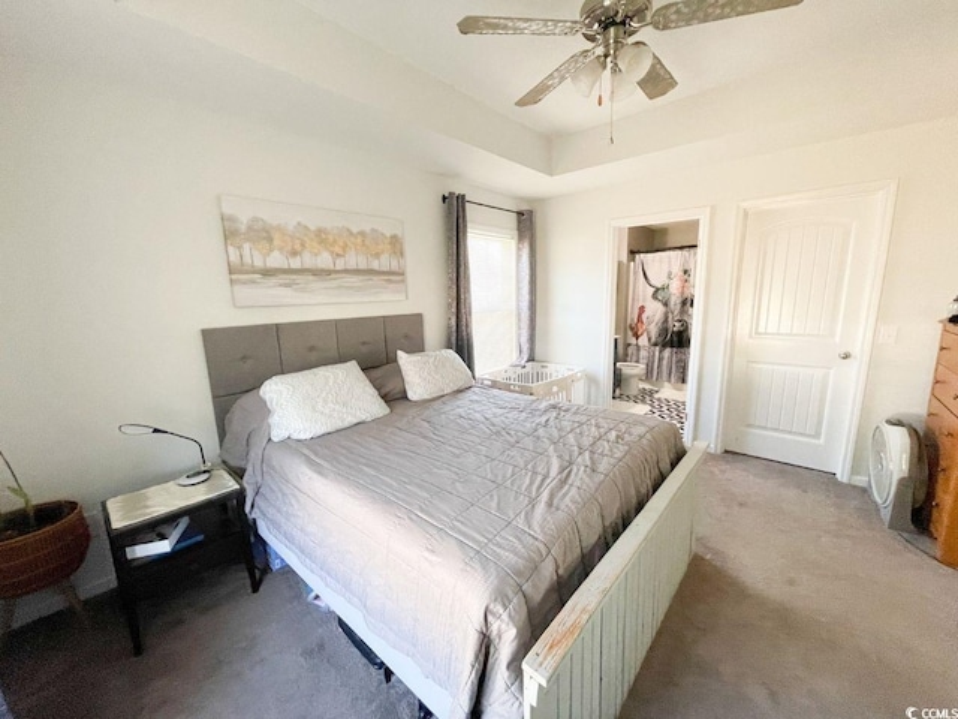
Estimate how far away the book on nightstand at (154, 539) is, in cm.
165.7
